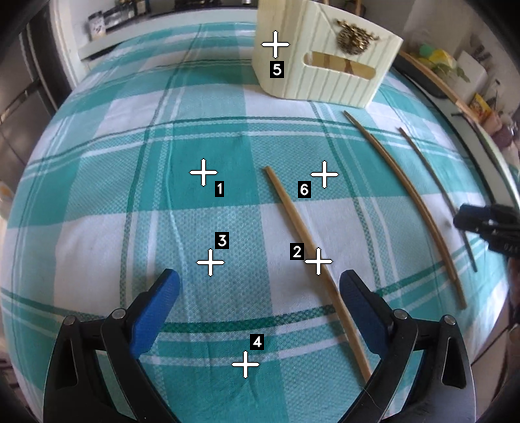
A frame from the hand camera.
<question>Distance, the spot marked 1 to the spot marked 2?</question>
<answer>approximately 0.104 m</answer>
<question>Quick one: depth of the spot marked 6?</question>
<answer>approximately 0.157 m</answer>
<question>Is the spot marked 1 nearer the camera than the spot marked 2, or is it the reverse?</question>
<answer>the spot marked 2</answer>
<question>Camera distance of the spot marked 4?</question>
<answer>approximately 0.093 m</answer>
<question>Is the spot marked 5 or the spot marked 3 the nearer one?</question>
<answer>the spot marked 3</answer>
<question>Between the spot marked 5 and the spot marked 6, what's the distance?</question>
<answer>approximately 0.141 m</answer>
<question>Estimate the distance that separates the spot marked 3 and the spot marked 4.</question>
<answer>approximately 0.066 m</answer>
